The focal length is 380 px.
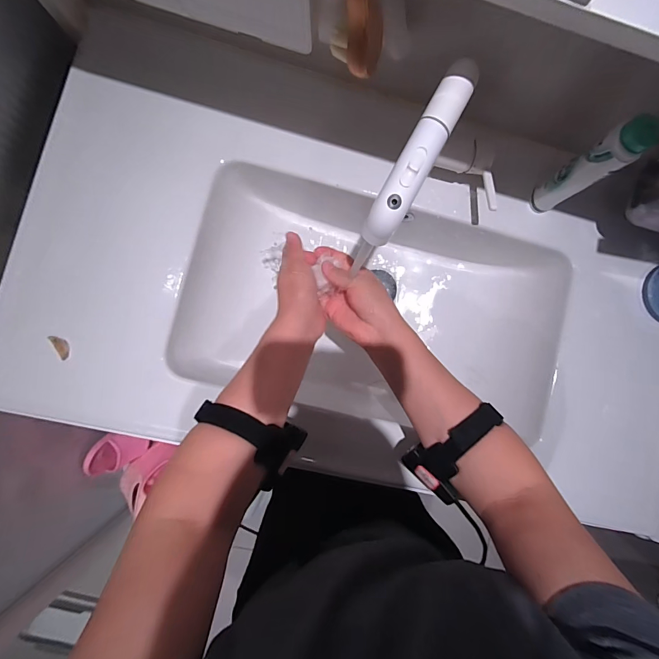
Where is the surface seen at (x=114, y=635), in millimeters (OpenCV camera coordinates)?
(-119, 174, 239)

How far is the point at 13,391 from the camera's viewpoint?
520 mm

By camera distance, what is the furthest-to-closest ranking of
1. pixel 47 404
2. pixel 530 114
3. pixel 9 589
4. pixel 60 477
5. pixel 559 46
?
pixel 60 477 → pixel 9 589 → pixel 47 404 → pixel 530 114 → pixel 559 46

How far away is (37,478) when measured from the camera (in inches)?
33.86

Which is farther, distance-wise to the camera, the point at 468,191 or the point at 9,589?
the point at 9,589

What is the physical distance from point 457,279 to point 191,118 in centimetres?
47.5

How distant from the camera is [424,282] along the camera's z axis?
0.639 meters

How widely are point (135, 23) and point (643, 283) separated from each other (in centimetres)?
75.8

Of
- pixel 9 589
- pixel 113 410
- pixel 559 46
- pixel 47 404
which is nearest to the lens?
pixel 559 46

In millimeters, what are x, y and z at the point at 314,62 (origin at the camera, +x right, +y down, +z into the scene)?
(-13, -343, 481)

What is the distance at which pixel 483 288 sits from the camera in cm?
59.5

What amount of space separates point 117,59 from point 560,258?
0.646 m

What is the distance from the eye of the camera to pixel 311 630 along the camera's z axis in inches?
9.00

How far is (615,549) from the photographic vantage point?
28.91 inches

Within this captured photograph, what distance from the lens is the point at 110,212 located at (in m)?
0.567

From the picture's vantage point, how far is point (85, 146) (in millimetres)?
521

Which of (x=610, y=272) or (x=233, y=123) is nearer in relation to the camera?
(x=610, y=272)

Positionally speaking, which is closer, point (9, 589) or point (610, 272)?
point (610, 272)

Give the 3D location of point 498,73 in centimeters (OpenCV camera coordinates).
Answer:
(22.6, -33.7, 46.4)

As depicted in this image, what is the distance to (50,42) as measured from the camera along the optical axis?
0.488 m

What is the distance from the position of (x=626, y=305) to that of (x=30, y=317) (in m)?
0.812

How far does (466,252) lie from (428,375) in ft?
0.996

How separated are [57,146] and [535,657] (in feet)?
2.183
